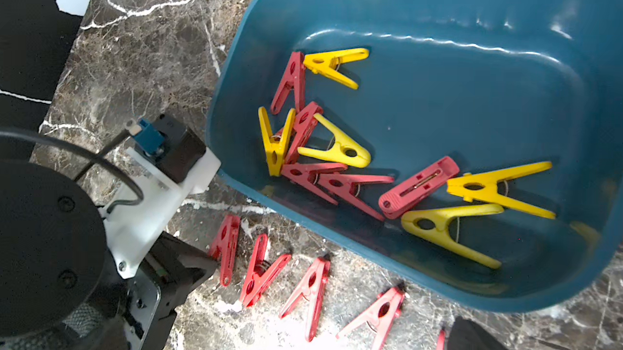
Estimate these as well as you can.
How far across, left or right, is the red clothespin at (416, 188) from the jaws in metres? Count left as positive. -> -0.085
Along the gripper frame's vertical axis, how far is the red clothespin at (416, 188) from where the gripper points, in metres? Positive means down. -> 0.030
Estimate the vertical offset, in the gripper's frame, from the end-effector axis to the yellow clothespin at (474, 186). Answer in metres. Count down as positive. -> 0.026
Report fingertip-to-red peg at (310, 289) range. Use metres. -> 0.159
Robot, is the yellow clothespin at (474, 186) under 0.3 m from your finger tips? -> Yes
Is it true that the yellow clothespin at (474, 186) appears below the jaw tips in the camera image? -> No
